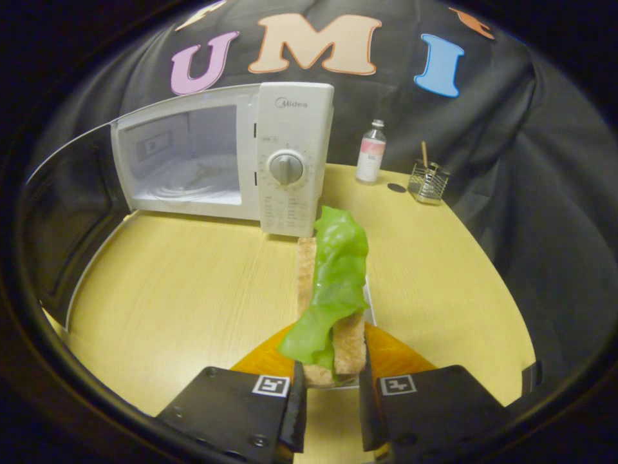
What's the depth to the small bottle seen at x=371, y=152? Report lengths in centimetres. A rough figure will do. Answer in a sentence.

Relative to the camera, the small bottle seen at x=371, y=152 sits at a depth of 47 cm.

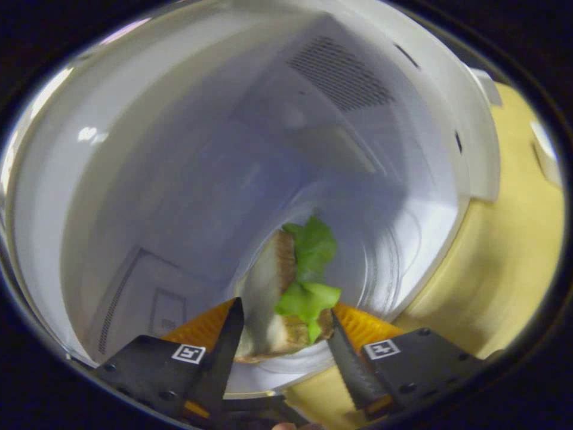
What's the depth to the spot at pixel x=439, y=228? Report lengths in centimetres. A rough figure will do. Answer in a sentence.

Relative to the camera, the spot at pixel x=439, y=228 sits at a depth of 12 cm.

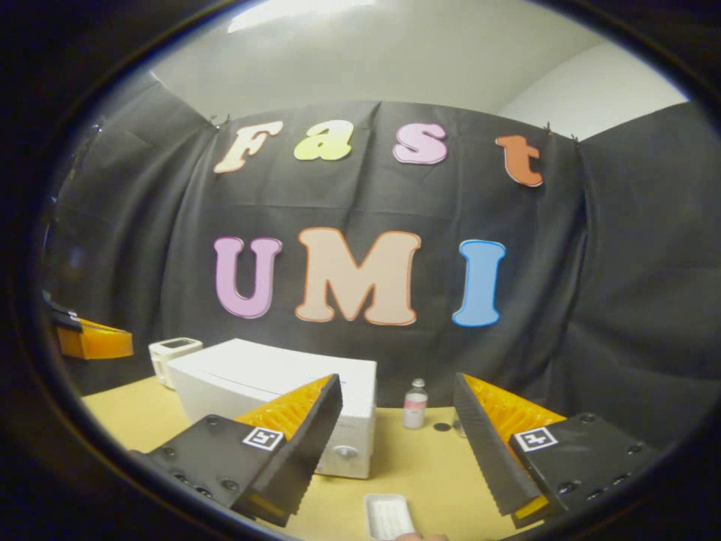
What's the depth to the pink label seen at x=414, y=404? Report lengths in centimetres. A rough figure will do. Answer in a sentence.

Relative to the camera, the pink label seen at x=414, y=404 sits at a depth of 57 cm.

